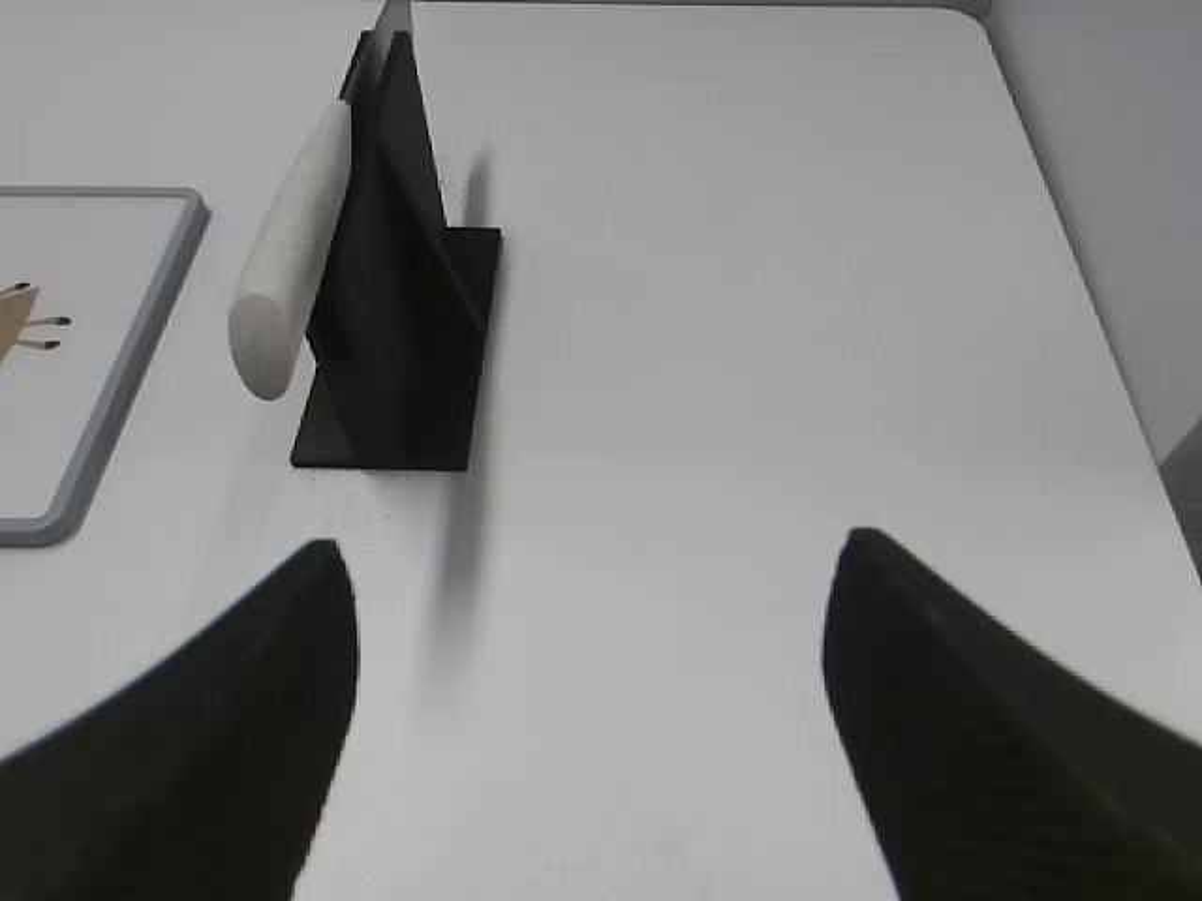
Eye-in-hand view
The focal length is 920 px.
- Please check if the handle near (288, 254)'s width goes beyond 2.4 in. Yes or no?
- no
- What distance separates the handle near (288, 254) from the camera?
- 28.6 cm
